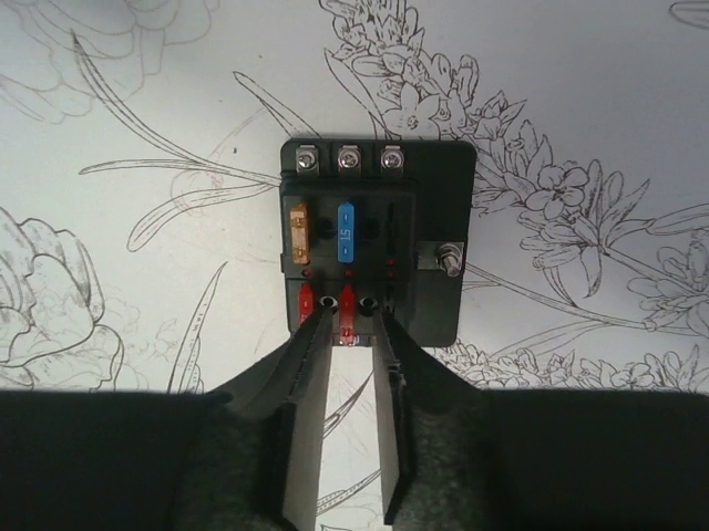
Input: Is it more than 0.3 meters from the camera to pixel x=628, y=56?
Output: no
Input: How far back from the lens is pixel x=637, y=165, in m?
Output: 0.160 meters
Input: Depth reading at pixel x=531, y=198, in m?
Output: 0.166 meters
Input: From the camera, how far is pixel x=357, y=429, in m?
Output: 0.212 meters
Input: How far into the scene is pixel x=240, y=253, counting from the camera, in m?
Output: 0.177 meters
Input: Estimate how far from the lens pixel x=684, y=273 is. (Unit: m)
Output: 0.176 meters
